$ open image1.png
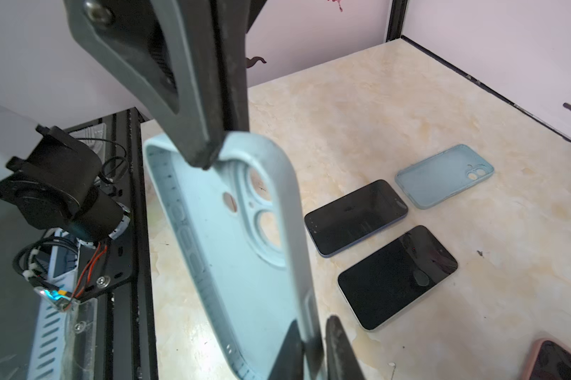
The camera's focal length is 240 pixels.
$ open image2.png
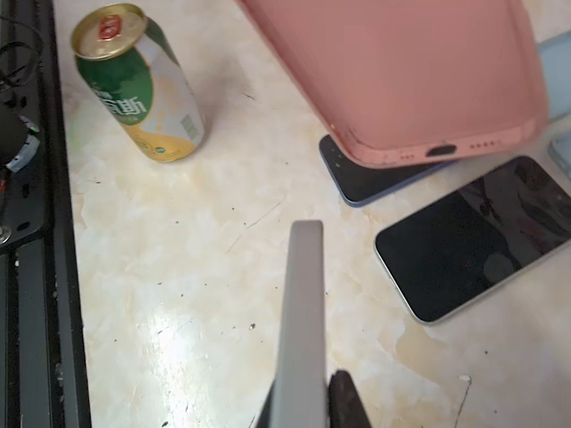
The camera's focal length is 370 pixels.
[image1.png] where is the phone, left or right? Right.
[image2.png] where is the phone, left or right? Right.
